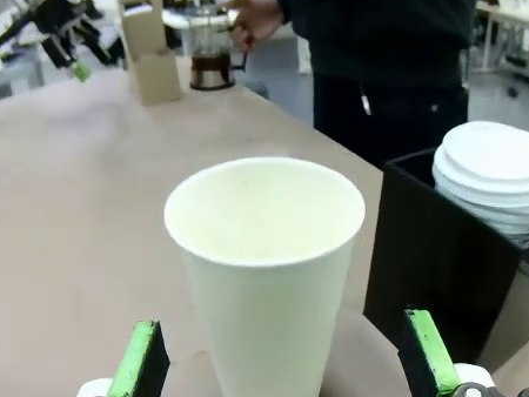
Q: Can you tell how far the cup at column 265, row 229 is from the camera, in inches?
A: 9.3
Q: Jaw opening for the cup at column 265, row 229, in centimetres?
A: 7.1
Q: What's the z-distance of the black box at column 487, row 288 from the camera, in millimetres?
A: 217
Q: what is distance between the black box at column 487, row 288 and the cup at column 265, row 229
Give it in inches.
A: 5.1
